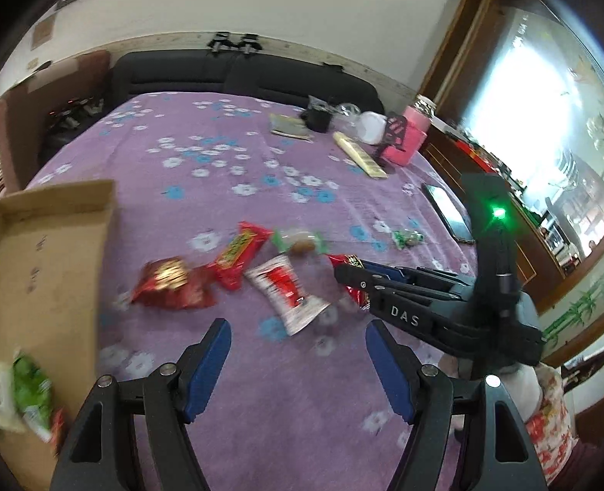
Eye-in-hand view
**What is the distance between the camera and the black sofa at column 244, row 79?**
That's 108.9 cm.

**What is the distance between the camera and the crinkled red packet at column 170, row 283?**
That's 14.3 cm.

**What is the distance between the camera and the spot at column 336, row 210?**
That's 30.5 cm.

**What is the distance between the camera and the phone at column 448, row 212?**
That's 41.7 cm.

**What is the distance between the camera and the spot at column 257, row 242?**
That's 21.0 cm.

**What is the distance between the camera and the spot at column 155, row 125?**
That's 34.0 cm.

